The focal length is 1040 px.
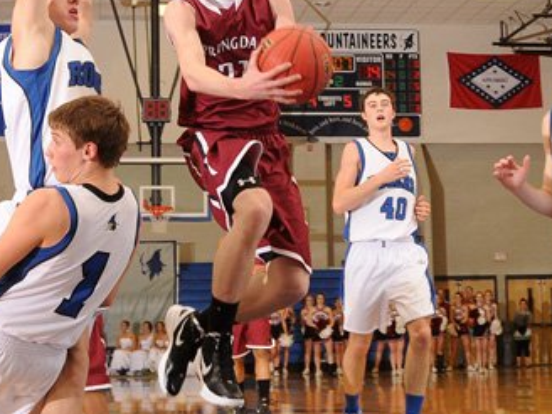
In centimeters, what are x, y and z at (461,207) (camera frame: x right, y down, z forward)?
(368, 2, 2093)

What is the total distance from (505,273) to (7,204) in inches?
704

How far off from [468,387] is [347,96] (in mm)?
6578

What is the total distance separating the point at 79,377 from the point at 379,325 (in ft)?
9.98

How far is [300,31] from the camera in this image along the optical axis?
12.7 ft

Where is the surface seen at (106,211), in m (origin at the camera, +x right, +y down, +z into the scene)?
(-0.55, 0.01, 3.39)

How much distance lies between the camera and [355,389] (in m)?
6.34

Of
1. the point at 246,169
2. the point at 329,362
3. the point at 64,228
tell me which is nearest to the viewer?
the point at 64,228

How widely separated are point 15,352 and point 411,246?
3549 mm

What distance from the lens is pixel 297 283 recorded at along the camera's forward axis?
4315mm

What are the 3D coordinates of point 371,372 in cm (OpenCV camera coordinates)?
(161, 282, 1783)

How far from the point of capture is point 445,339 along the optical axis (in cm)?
1976

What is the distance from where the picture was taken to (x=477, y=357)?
18749 millimetres

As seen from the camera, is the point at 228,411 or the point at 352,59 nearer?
the point at 228,411

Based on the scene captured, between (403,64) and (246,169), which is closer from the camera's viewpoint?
(246,169)

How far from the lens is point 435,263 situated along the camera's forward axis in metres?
20.7

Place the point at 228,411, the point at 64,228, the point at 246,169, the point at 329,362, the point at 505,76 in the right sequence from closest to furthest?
the point at 64,228 → the point at 246,169 → the point at 228,411 → the point at 329,362 → the point at 505,76

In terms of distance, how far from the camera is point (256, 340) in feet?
28.4

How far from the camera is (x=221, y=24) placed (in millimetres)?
4163

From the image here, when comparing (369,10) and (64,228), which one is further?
(369,10)

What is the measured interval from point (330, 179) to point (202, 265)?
3130 mm

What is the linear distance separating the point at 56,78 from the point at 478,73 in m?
17.0

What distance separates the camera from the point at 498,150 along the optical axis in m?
20.7
